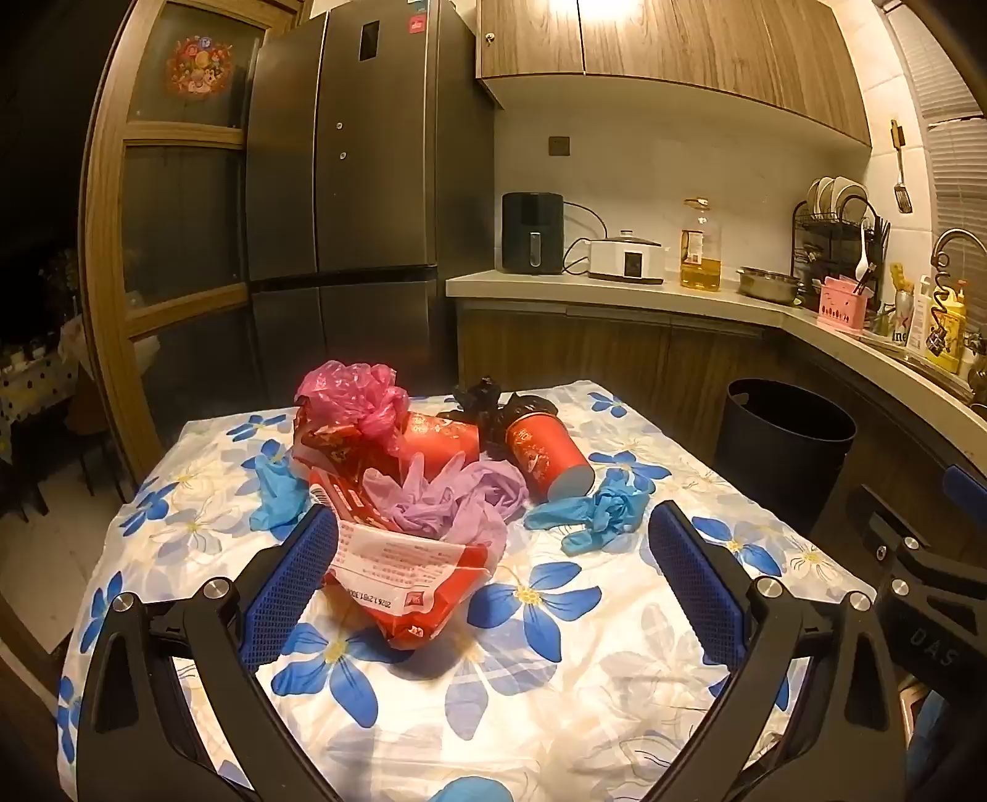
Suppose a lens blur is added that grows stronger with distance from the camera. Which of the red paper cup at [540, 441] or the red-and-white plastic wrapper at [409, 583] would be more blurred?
The red paper cup.
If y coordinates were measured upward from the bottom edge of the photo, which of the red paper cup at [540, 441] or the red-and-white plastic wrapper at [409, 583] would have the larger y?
The red paper cup.
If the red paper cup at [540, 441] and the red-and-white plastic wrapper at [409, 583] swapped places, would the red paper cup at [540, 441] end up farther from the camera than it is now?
No.
